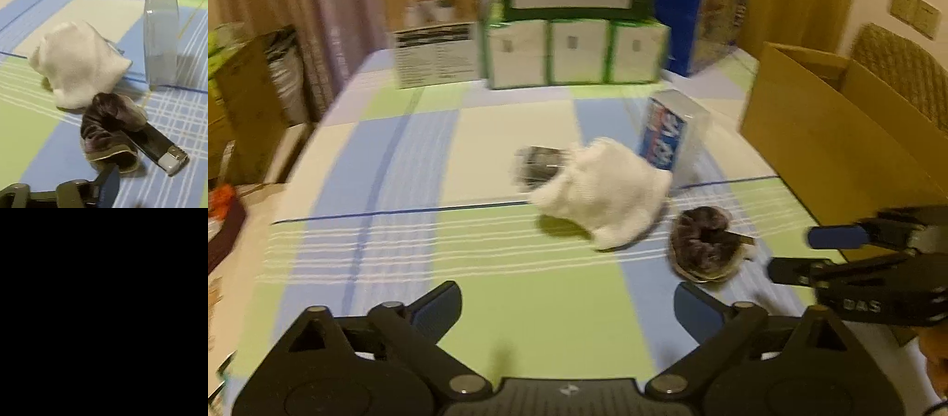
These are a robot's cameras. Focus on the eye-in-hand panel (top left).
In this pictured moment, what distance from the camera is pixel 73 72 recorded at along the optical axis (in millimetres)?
258

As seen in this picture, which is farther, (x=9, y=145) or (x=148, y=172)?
(x=9, y=145)

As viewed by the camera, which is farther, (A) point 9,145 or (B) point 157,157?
(A) point 9,145

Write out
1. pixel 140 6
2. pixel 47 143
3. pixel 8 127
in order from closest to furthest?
1. pixel 47 143
2. pixel 8 127
3. pixel 140 6

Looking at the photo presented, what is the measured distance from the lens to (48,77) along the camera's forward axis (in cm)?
27.6

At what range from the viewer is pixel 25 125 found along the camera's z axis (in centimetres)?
27.5

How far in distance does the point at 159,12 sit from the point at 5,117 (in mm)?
191

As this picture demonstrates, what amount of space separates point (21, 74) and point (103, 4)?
0.617ft

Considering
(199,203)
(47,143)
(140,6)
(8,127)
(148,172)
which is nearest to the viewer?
(199,203)

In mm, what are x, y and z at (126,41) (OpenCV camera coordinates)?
(27, -79, 346)

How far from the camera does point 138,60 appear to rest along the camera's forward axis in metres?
0.316

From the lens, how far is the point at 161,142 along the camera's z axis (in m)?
0.219

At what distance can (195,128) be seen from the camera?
0.769ft

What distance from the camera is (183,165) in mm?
211

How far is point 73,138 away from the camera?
9.92 inches

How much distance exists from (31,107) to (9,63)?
10.4cm

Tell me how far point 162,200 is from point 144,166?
0.034m

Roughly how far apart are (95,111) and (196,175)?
95mm

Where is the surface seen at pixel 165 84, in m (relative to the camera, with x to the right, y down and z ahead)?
(0.062, -0.020, 0.274)

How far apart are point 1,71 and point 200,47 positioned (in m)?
0.261

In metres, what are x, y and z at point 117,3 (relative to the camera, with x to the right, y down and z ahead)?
(0.017, -0.163, 0.427)

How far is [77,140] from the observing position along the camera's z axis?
0.250m

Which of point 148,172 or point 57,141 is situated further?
point 57,141
